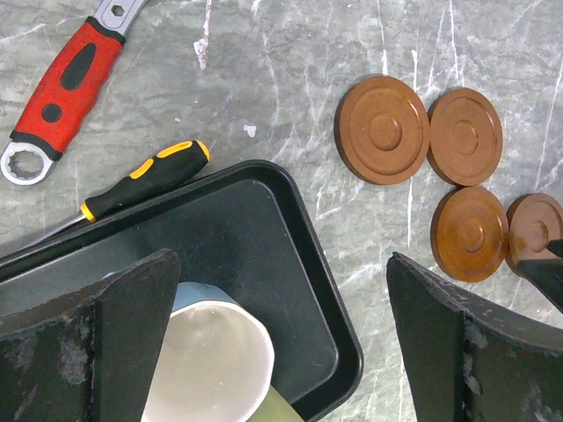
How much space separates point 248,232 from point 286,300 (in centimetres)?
7.4

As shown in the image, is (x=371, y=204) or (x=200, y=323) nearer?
(x=200, y=323)

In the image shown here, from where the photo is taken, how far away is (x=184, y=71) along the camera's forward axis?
326 millimetres

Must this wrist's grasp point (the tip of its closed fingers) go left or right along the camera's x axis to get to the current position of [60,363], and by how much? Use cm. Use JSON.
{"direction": "left", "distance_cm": 4.4}

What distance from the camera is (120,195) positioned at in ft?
0.951

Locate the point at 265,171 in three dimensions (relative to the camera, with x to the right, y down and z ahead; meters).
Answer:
(-0.014, -0.034, 0.333)

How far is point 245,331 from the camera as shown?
0.818 ft

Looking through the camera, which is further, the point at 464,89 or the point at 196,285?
the point at 464,89

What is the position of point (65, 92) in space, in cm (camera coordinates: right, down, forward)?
(-15.8, -8.7, 28.2)

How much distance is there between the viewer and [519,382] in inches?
2.33

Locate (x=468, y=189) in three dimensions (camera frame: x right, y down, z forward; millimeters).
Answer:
(211, -24, 419)

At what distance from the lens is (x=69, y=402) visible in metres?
0.080

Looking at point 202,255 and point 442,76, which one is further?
point 442,76

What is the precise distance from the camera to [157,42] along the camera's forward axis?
319mm

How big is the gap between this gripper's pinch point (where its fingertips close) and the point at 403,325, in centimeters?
5.2

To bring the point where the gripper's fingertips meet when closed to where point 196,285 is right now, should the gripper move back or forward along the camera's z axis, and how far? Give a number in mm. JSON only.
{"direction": "forward", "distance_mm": 136}

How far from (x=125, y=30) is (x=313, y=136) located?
0.181 metres

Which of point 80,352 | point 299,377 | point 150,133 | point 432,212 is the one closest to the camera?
point 80,352

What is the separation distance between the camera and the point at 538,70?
1.548 feet

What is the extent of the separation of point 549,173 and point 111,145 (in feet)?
1.693

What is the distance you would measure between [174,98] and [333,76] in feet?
0.509

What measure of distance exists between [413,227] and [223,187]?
0.689 ft

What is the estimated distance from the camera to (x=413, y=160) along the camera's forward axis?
0.395m

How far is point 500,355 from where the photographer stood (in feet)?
0.212

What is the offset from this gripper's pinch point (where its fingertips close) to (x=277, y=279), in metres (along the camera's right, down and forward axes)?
(-0.003, 0.045, 0.204)

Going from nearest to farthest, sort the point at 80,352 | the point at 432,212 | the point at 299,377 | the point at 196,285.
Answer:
the point at 80,352, the point at 196,285, the point at 299,377, the point at 432,212
